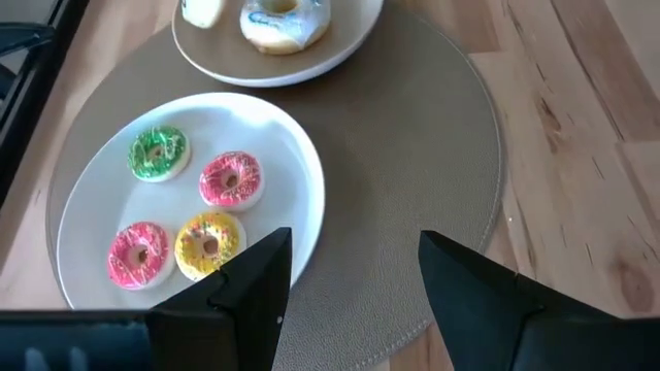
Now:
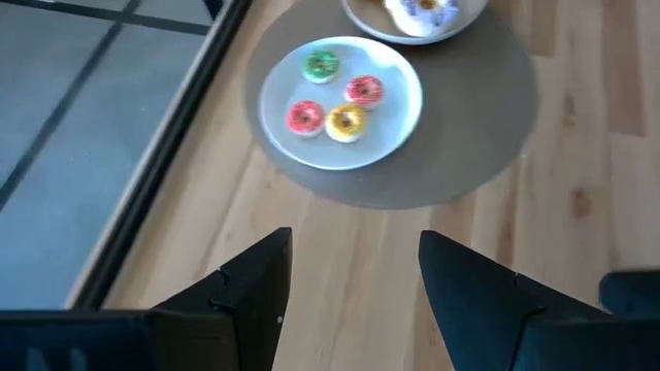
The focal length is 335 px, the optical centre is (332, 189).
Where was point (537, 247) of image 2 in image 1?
out of view
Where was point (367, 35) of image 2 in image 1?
[226, 85]
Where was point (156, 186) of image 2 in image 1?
out of view
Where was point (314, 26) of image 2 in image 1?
[148, 89]
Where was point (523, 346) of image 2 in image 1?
on the gripper
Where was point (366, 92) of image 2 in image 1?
[234, 181]
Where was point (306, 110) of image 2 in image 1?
[139, 241]
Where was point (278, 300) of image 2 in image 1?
on the gripper
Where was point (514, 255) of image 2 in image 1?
out of view
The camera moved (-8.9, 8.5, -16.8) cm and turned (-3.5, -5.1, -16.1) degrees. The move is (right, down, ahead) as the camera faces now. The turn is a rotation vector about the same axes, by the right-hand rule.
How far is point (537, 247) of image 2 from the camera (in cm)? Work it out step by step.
In image 1: out of view, so can't triangulate
Estimated depth ≈ 35.5 cm
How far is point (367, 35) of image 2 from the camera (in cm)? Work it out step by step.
In image 1: (226, 85)
Lens distortion: small
Corrected for the turn = (226, 85) rotated by (3.5, 5.1, 16.1) degrees = (291, 43)
Shift in x = 291 - 367 = -76 px
Pixels from centre = 291 - 332 = -41 px
Depth = (focal length · move right - pixels from centre · move ahead) / shift = (335 · (-8.9) - (-41) · (-16.8)) / (-76) = (-2981.5 - 688.8) / (-76) = -3670.3 / (-76) = 48.3 cm
